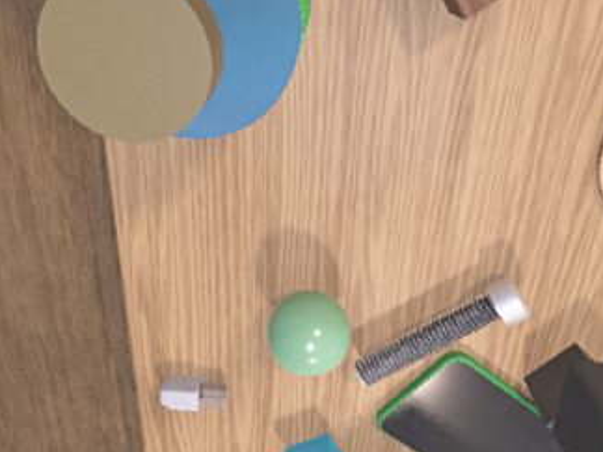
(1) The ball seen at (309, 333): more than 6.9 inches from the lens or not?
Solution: yes
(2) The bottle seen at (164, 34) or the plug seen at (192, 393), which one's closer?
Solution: the bottle
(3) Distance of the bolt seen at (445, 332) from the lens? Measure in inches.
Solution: 10.8 inches
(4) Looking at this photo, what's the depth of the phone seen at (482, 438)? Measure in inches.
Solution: 12.6 inches
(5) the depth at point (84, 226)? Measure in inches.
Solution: 38.4 inches
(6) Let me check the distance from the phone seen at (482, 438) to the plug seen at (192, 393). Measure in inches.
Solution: 6.9 inches
